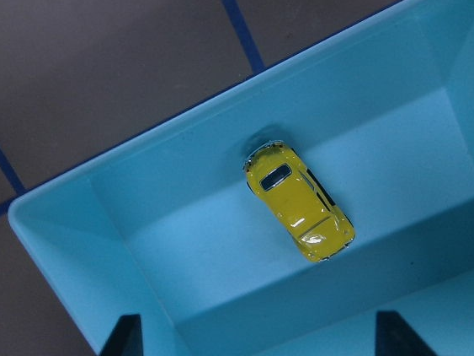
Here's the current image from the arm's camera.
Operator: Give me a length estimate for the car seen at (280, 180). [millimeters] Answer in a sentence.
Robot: The longest measurement of the car seen at (280, 180) is around 107 mm.
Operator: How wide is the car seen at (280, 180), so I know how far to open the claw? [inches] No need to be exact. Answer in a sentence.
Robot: Side to side, the width of the car seen at (280, 180) is about 2 in.
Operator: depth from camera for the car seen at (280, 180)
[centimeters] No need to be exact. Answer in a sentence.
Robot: Measured from the camera, the car seen at (280, 180) is 30 cm away.
